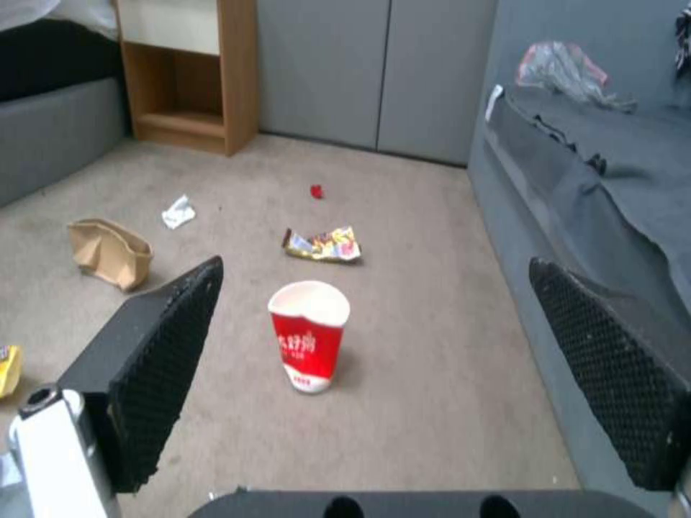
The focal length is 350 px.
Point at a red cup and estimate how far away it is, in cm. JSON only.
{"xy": [309, 334], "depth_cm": 50.4}
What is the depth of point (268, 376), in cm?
55.9
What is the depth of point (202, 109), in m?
1.498
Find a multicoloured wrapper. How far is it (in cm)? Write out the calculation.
Pixel: (323, 245)
Opposite edges: (282, 244), (358, 244)
Apparent size = 358 - 282 = 76 px
Physical size: about 19.2 cm
Depth = focal length * physical size / apparent size = 350 * 19.2 / 76 = 88.4 cm
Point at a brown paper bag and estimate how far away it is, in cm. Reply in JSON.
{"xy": [110, 252], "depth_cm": 73.9}
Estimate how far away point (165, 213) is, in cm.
95.2
